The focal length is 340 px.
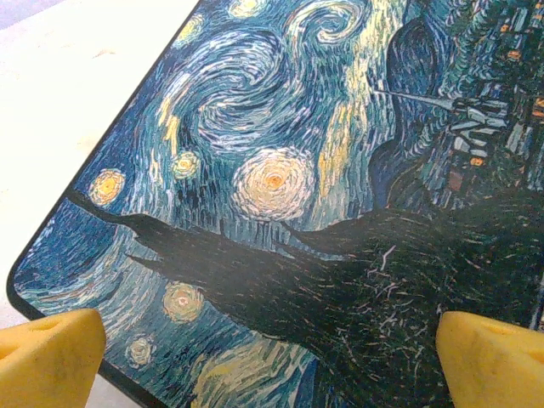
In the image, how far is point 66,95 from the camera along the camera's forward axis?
0.307m

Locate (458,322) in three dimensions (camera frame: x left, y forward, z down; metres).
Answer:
(-0.049, 0.084, 0.030)

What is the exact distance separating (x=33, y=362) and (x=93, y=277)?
2.42 inches

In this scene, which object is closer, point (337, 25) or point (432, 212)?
point (432, 212)

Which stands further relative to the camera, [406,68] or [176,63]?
[176,63]

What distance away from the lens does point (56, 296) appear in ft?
0.417

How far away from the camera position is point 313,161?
119mm

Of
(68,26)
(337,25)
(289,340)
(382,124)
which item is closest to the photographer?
(289,340)

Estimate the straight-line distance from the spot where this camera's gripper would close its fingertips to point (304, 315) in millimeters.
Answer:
13

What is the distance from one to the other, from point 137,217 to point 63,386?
0.218ft

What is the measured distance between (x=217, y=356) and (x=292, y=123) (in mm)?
85

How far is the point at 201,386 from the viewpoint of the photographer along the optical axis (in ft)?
0.341

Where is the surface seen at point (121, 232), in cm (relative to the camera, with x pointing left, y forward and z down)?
(5.7, 13.1, 1.0)

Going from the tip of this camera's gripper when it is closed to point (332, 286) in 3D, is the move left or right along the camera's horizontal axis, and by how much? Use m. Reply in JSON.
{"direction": "right", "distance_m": 0.019}

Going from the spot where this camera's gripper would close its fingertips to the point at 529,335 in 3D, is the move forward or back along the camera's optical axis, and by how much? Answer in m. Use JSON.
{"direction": "back", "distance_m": 0.018}

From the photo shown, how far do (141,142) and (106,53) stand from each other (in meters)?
0.229

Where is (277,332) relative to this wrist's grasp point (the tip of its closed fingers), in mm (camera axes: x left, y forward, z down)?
(-3, 7, 4)

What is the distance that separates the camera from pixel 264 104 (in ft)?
0.439

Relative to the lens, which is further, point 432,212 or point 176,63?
point 176,63

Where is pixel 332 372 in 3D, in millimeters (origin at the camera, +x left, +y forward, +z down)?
(-19, 95, 47)

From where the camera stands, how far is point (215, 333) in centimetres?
10.7

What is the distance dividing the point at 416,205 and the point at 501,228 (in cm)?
2.5

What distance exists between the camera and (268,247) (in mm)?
111

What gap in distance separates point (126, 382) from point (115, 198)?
2.74 inches

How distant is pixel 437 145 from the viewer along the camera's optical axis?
0.113 metres

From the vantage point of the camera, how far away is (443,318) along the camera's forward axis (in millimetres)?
92

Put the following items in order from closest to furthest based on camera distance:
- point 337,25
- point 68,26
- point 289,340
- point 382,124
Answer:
point 289,340, point 382,124, point 337,25, point 68,26
